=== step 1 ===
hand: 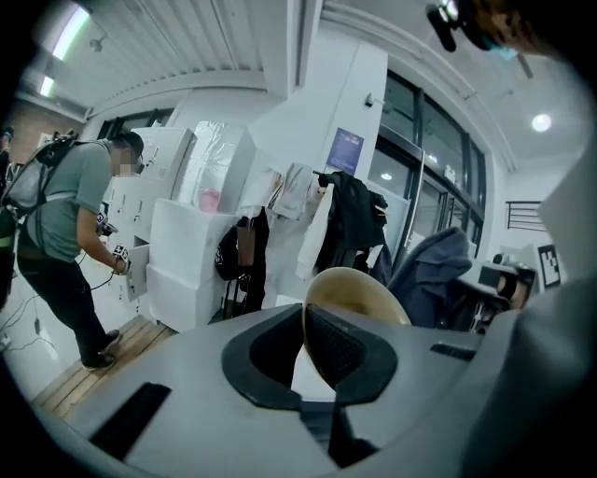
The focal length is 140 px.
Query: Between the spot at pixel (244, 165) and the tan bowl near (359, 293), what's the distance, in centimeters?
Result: I'd say 126.3 centimeters.
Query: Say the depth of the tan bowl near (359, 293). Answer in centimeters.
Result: Looks like 14.1 centimeters.
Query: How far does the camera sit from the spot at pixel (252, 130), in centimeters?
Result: Roughly 115.7 centimeters from the viewpoint.
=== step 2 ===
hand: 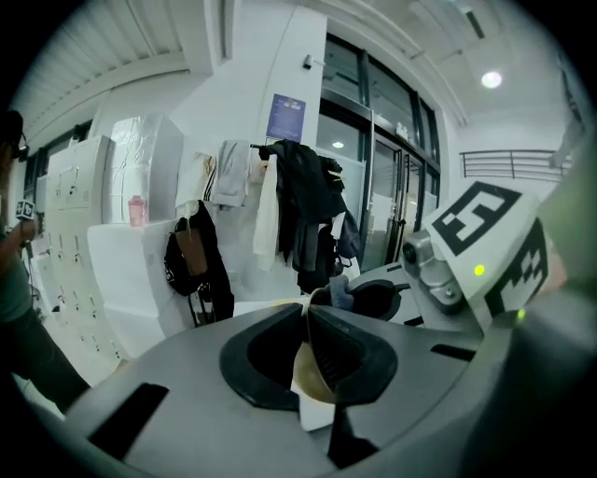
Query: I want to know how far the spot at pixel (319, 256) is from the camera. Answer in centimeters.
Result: 95.4 centimeters from the camera.
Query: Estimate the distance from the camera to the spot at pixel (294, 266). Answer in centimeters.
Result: About 92.6 centimeters from the camera.
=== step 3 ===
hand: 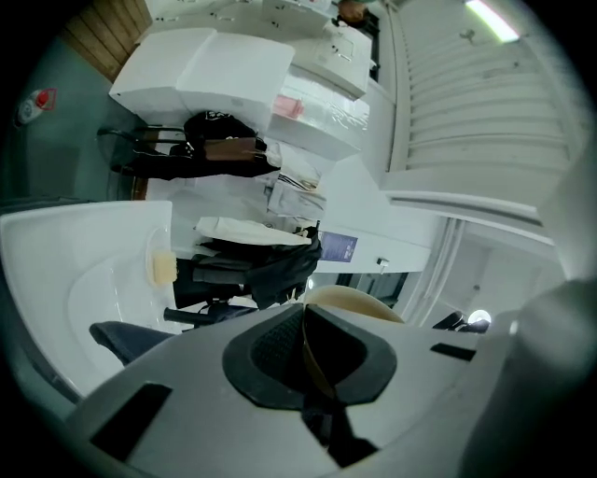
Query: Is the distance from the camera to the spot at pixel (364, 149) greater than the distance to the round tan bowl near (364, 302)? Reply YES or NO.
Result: YES
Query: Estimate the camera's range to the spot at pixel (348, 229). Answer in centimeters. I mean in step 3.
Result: Maybe 143.5 centimeters.
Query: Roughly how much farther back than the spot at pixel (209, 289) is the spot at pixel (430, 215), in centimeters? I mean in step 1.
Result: My estimate is 81.3 centimeters.
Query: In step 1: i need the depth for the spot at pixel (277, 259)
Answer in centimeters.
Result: The depth is 130.1 centimeters.
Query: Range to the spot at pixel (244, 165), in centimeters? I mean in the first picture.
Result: 107.2 centimeters from the camera.
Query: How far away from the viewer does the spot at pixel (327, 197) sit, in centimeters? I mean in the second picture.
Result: Looks like 80.8 centimeters.
